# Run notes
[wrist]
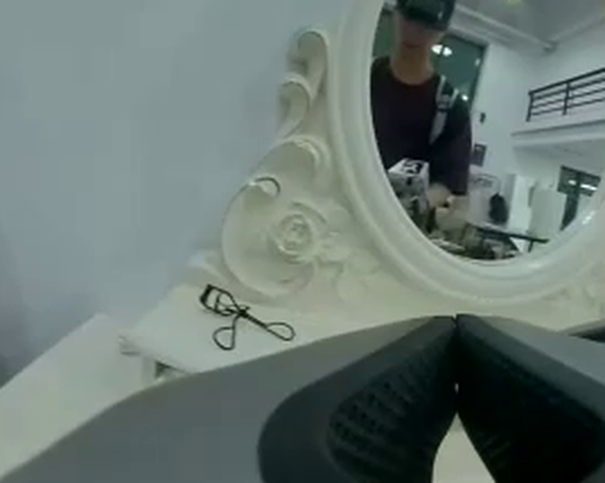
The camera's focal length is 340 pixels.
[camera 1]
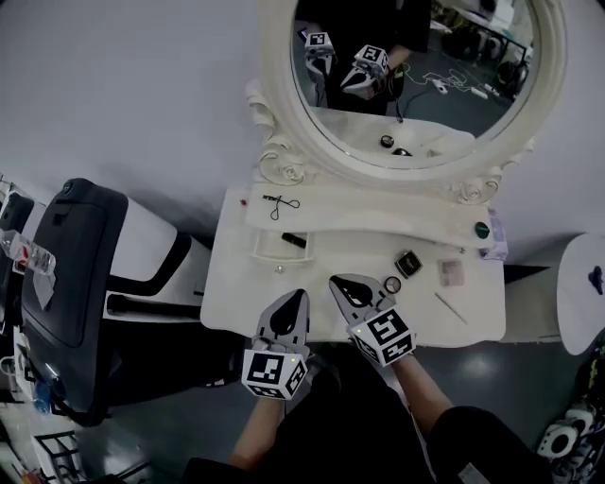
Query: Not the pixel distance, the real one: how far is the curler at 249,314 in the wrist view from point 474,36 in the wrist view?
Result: around 0.462 m
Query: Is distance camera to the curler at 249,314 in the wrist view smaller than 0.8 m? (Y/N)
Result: Y
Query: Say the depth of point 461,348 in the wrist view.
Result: around 0.100 m
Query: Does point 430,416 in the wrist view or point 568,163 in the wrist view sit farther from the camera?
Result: point 568,163 in the wrist view
